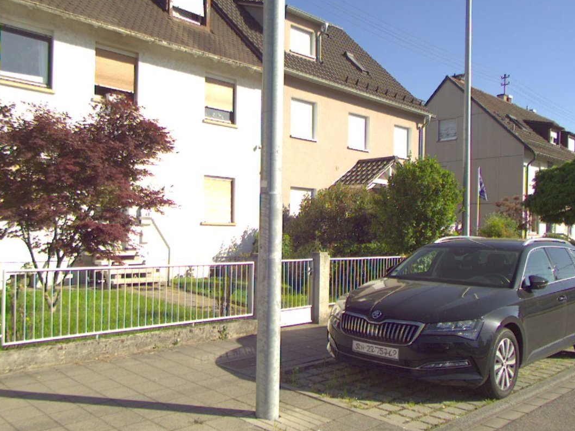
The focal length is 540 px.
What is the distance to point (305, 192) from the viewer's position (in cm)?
1732

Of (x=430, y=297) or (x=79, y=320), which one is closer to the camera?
(x=430, y=297)

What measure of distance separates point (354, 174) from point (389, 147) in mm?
3177

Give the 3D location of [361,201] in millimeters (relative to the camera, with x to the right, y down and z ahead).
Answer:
(1997, -361, 15185)

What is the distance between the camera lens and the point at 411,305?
206 inches

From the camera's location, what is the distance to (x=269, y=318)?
7.91 m

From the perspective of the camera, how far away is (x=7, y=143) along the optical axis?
7378 mm

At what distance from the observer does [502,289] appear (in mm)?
5609

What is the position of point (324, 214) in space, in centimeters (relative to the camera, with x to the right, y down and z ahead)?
(101, -1, 1526)

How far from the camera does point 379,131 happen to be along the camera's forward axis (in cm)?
2050

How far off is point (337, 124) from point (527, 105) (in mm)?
28156

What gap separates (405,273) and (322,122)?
12.1 m

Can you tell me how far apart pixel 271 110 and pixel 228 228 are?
436 inches

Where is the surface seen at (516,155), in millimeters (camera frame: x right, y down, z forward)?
(12420, -3147, 31418)

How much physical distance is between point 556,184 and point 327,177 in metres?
10.3

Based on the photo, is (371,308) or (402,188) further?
(402,188)

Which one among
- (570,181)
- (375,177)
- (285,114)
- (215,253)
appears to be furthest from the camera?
(570,181)

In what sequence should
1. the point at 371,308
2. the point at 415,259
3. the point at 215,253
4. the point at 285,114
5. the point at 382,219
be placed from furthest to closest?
the point at 215,253 → the point at 382,219 → the point at 415,259 → the point at 371,308 → the point at 285,114

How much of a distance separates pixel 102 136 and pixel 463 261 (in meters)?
5.89

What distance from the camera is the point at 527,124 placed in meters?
34.4

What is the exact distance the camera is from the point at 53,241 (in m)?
7.26

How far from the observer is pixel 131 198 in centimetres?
809

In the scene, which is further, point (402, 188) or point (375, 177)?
point (375, 177)
